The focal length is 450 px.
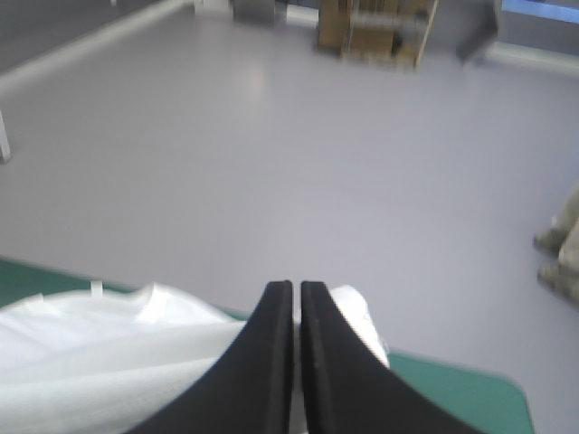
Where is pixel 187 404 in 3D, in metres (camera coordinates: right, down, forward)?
(-0.015, 0.031, 0.067)

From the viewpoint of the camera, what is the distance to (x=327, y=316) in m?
0.098

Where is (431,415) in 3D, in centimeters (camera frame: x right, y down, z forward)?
(2.0, 3.1, 6.3)

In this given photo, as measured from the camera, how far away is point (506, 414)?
0.638 m

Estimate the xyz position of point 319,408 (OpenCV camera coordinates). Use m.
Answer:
(0.005, 0.032, 0.067)

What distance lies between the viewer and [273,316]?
0.319 feet

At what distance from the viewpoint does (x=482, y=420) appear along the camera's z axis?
2.052 feet

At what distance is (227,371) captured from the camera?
0.255 ft

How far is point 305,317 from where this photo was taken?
0.099 m

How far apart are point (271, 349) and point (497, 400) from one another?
0.702m

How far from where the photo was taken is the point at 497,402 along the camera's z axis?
65.2 cm

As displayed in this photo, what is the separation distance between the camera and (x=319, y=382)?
0.242ft

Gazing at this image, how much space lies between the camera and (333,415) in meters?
0.063
